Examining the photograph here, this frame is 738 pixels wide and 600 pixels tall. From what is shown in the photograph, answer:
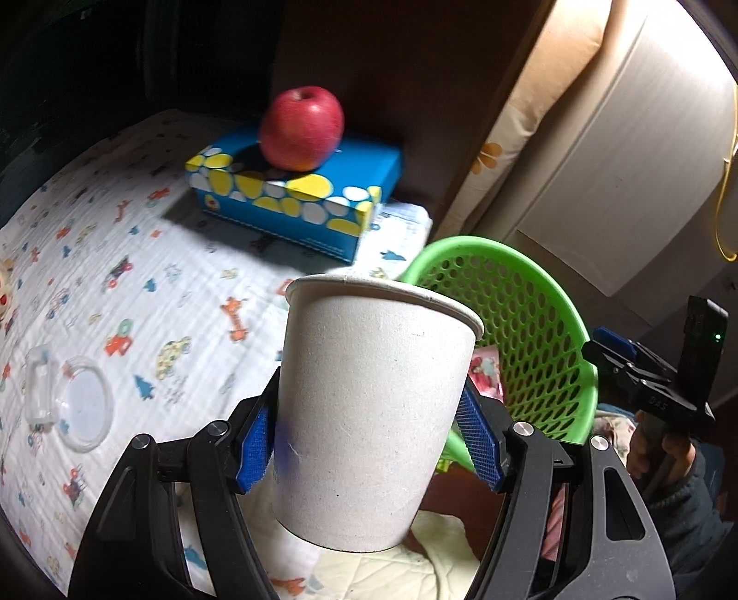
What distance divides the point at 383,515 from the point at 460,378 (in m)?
0.050

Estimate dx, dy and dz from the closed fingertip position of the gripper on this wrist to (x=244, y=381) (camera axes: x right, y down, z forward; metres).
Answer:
(-0.110, 0.037, 0.091)

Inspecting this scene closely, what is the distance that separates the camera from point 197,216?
310mm

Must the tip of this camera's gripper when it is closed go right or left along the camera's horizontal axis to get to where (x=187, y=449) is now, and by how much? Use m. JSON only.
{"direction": "left", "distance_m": 0.055}

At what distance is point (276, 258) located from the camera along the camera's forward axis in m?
0.300

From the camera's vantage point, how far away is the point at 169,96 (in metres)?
0.451

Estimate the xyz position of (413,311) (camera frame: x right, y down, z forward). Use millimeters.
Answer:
(11, 3, 76)

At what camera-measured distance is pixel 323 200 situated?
241mm

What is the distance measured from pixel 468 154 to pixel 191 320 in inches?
14.60

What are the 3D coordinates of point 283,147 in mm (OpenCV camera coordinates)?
(-78, -134, 220)

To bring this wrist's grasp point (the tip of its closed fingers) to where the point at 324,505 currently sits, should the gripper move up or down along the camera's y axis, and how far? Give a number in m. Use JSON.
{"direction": "down", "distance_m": 0.025}

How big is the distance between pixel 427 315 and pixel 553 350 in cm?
34.0

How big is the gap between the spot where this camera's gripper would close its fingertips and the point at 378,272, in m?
0.193

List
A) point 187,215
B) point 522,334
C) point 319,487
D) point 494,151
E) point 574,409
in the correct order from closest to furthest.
point 319,487 → point 574,409 → point 187,215 → point 522,334 → point 494,151

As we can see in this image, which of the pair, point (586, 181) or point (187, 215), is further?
point (586, 181)

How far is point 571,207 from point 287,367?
2.133ft

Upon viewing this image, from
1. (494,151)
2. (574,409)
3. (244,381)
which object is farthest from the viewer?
(494,151)

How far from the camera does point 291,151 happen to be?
22.4 cm

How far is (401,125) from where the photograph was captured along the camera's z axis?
31.0 cm

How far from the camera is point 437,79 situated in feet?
0.818

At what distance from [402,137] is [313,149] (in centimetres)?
15.1

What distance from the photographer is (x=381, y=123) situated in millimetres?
315

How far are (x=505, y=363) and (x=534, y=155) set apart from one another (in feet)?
1.732

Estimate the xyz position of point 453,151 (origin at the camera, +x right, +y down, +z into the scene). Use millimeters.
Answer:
(104, -186, 315)

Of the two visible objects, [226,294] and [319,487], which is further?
[226,294]

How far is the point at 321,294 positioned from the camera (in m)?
0.080

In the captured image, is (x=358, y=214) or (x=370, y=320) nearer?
(x=370, y=320)
